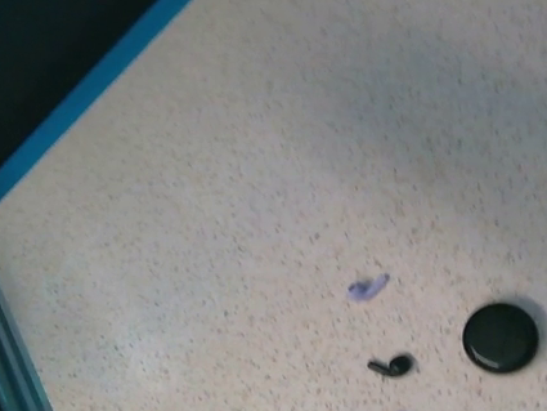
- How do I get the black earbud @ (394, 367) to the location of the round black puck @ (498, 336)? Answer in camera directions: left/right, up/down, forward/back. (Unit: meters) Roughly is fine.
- right: 0.07 m, then up: 0.03 m, then back: 0.03 m
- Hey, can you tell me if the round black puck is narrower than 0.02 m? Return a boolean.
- false
